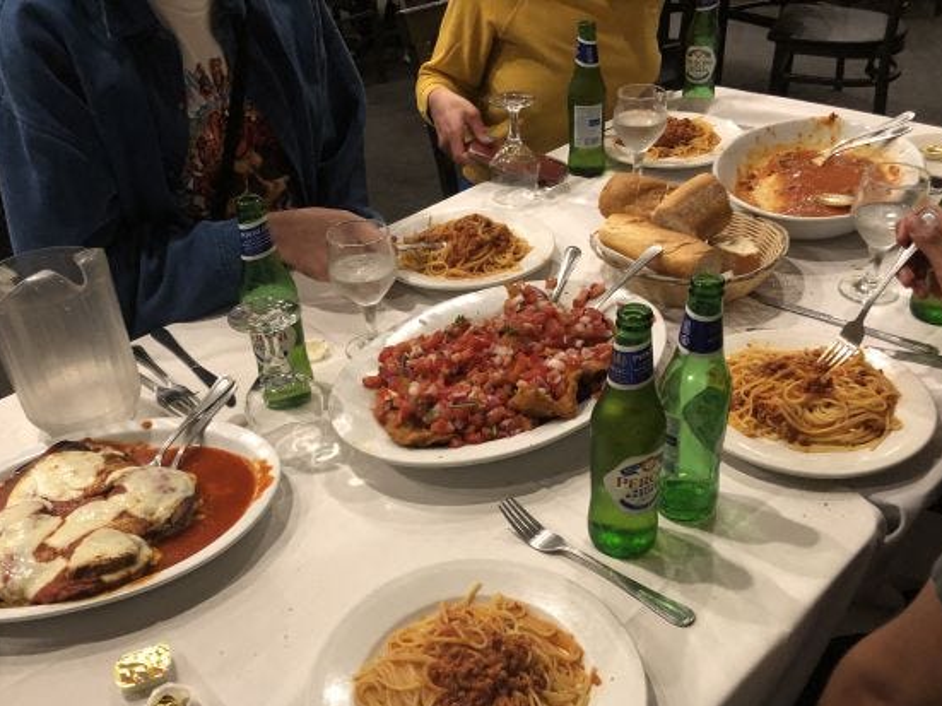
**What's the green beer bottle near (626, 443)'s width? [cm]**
The real-world width of the green beer bottle near (626, 443) is close to 5.4 centimetres.

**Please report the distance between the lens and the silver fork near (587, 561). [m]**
The silver fork near (587, 561) lies at roughly 1.103 metres from the camera.

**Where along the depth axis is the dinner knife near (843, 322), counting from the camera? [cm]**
The dinner knife near (843, 322) lies at roughly 139.1 centimetres from the camera.

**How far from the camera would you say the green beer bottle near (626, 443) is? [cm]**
From where the picture was taken, the green beer bottle near (626, 443) is about 105.7 centimetres away.

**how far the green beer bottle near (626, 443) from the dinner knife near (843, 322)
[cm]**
The distance from the green beer bottle near (626, 443) to the dinner knife near (843, 322) is 44.6 centimetres.

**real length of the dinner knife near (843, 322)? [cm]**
The longest visible dimension of the dinner knife near (843, 322) is 19.8 centimetres.

